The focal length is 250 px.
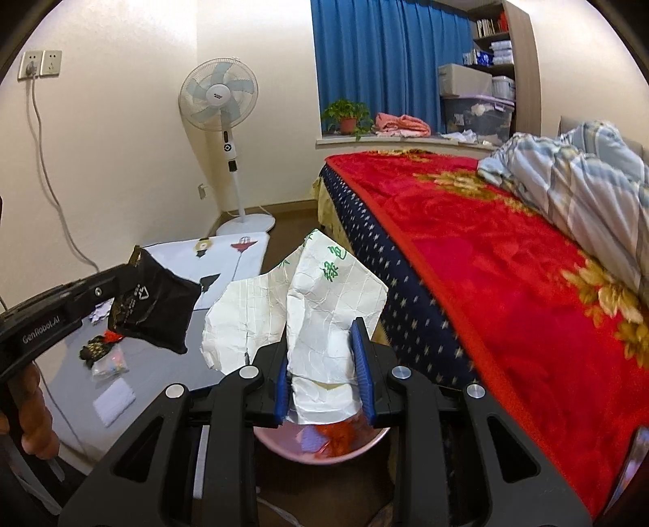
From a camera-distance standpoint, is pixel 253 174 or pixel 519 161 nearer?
pixel 519 161

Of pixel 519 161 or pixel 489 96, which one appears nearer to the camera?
pixel 519 161

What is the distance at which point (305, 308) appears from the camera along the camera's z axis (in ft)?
0.37

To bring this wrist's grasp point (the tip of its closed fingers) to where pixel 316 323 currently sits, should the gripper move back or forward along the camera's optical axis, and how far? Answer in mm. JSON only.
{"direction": "back", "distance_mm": 21}

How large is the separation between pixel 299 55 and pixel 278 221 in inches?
45.79

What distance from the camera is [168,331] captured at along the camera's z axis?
0.554 ft

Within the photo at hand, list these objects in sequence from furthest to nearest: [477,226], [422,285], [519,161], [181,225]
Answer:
[181,225], [519,161], [477,226], [422,285]

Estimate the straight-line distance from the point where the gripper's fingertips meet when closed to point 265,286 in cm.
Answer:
4.5

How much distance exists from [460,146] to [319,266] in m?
2.06

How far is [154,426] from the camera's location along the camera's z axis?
0.155ft

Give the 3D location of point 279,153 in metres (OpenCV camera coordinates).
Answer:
(-0.300, -0.749, 1.526)

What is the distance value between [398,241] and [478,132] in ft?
6.72

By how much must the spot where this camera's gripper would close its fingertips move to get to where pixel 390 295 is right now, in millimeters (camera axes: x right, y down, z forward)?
(96, 7, 230)

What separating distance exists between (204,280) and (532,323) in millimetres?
625

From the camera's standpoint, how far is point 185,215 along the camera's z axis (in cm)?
111.0

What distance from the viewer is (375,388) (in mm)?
71

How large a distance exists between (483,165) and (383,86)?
169.8cm

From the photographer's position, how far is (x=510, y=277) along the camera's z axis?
264 millimetres

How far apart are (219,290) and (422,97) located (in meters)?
2.48

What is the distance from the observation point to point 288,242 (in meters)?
1.38

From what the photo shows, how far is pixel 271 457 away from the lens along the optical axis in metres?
0.46

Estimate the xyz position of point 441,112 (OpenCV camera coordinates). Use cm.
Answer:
(117.8, -154.6, 195.4)

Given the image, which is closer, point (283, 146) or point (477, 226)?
point (477, 226)

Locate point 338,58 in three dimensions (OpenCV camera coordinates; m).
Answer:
(0.126, -1.850, 1.646)

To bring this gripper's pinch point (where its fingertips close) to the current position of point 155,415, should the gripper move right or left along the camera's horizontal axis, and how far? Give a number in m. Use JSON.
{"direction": "left", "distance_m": 0.050}

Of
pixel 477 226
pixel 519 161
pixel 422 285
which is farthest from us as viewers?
pixel 519 161

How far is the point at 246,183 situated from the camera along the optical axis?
159.3cm
